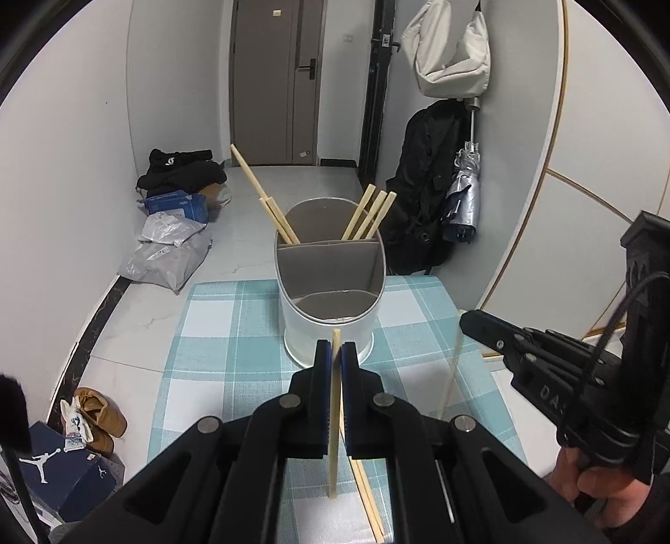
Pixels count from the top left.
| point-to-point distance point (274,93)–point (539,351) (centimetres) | 262.0 |
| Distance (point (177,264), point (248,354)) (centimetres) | 84.9 |
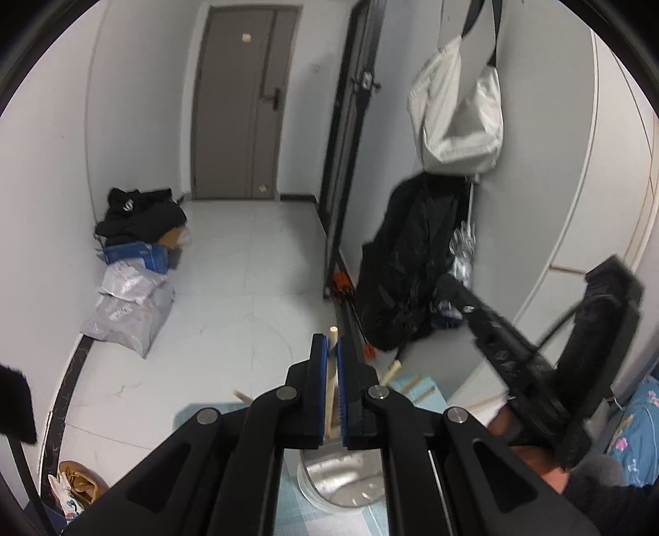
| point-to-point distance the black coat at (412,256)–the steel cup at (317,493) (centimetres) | 43.0 |
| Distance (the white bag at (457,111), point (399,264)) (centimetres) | 35.3 |
